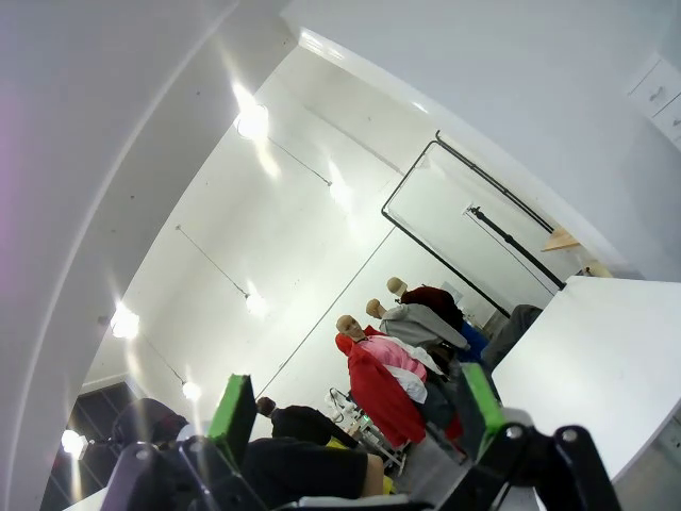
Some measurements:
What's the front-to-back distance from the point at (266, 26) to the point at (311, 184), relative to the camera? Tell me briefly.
I'd say 4.53 m.
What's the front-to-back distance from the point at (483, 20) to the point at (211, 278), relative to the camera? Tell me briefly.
I'd say 4.97 m.
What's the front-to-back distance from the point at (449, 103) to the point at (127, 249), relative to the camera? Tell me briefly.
I'd say 0.37 m.
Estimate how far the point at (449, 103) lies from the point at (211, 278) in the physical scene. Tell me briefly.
Roughly 5.51 m.
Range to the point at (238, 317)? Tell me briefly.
I'd estimate 6.09 m.
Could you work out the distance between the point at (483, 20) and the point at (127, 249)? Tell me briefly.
1.83 m
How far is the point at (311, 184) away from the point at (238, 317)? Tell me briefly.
Roughly 2.46 m in a straight line.
